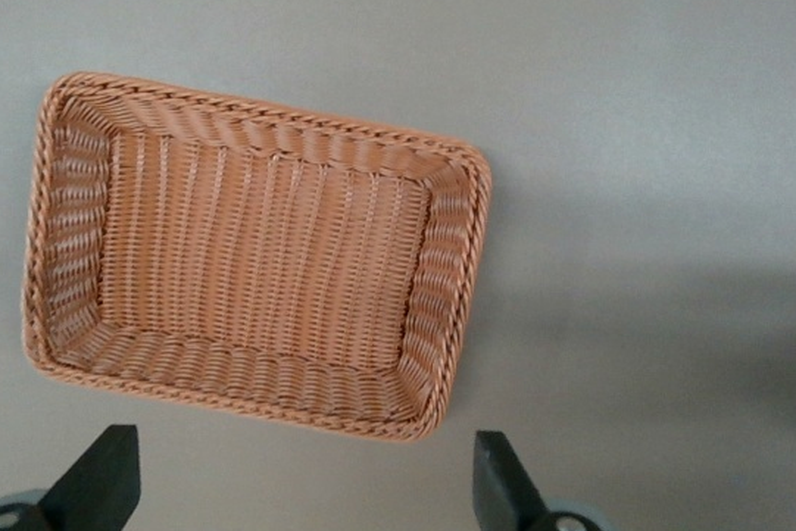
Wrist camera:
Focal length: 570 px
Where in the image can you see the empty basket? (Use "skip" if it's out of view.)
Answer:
458,283
